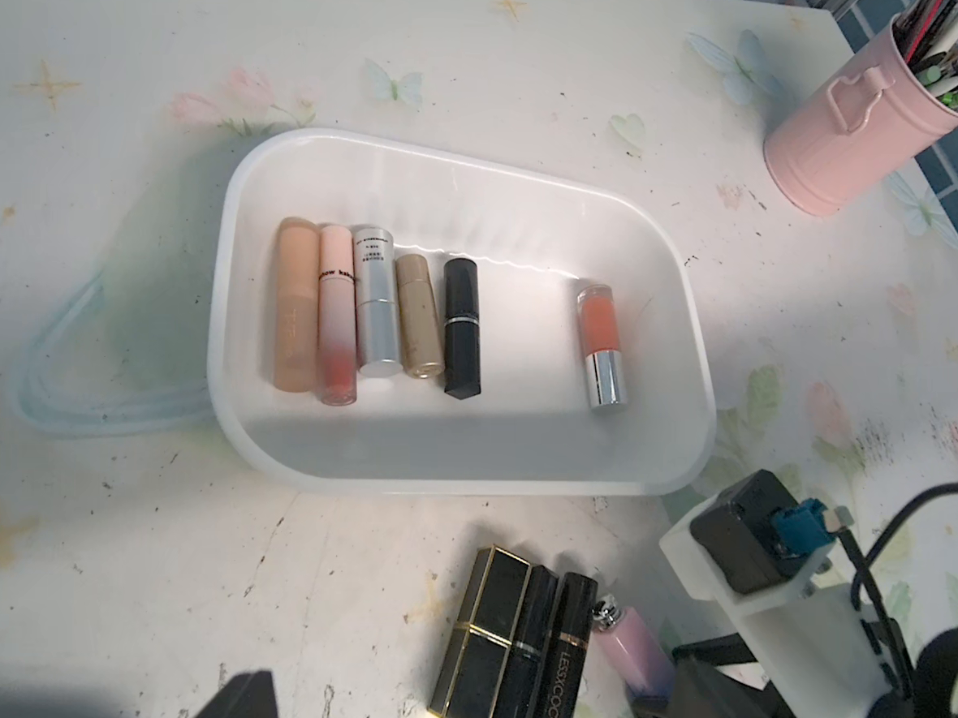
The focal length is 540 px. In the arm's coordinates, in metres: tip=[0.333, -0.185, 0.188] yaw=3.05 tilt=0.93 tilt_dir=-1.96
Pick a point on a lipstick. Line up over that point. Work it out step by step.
Lipstick: at (579, 588)
Spot straight below the gripper: (329, 640)
Gap right in the image ~ 0.123 m
Gap up in the image ~ 0.021 m
Image right, in the arm's axes = (cos(yaw), sin(yaw)) = (cos(3.05), sin(3.05)) = (-0.996, 0.091)
Image up, in the arm's axes = (-sin(yaw), cos(yaw)) = (-0.091, -0.996)
Move = gap right * image right + gap up * image up = 0.123 * (-0.996, 0.091) + 0.021 * (-0.091, -0.996) = (-0.124, -0.010) m
Goal = tip + move = (0.333, -0.185) + (-0.124, -0.010) = (0.209, -0.195) m
Length of the move = sqrt((-0.124)**2 + (-0.010)**2) = 0.124 m
Lined up already (within 0.02 m)? 0.124 >= 0.02, so no
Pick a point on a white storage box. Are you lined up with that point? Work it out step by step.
White storage box: at (546, 234)
Spot straight below the gripper: (329, 640)
Gap right in the image ~ 0.107 m
Gap up in the image ~ 0.213 m
Image right, in the arm's axes = (cos(yaw), sin(yaw)) = (cos(3.05), sin(3.05)) = (-0.996, 0.091)
Image up, in the arm's axes = (-sin(yaw), cos(yaw)) = (-0.091, -0.996)
Move = gap right * image right + gap up * image up = 0.107 * (-0.996, 0.091) + 0.213 * (-0.091, -0.996) = (-0.126, -0.202) m
Goal = tip + move = (0.333, -0.185) + (-0.126, -0.202) = (0.207, -0.387) m
Length of the move = sqrt((-0.126)**2 + (-0.202)**2) = 0.238 m
Lined up (within 0.02 m)? 0.238 >= 0.02, so no
